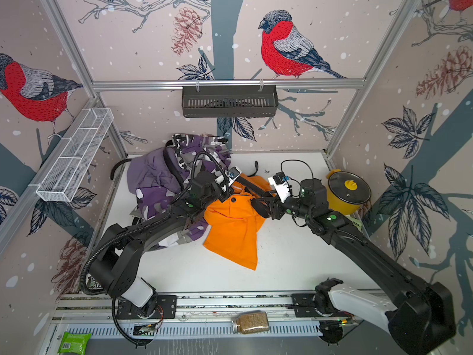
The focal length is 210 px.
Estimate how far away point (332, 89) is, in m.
0.987
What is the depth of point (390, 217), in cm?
81.6
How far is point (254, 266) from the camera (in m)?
0.837
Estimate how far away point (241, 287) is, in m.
0.797
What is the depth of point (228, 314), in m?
0.732
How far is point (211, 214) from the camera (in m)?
0.884
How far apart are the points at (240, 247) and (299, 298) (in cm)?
26.5
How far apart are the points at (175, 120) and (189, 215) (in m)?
0.660
